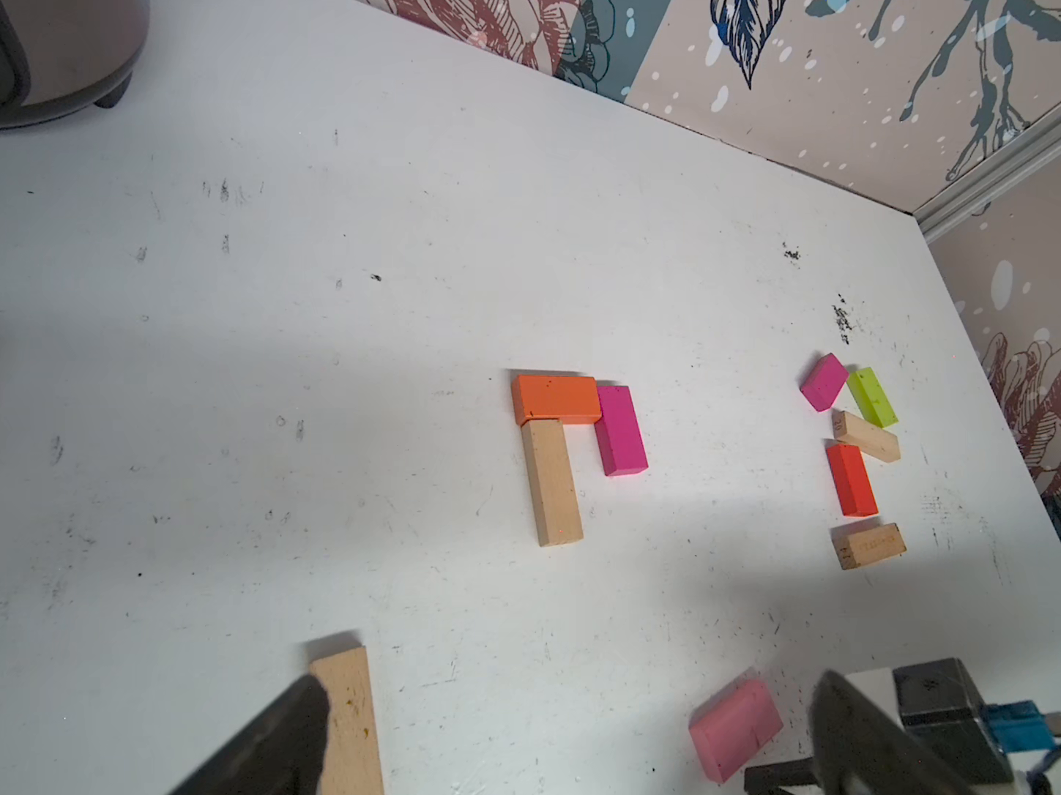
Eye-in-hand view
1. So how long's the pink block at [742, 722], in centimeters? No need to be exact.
6 centimeters
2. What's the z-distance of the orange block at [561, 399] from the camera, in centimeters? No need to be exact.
34 centimeters
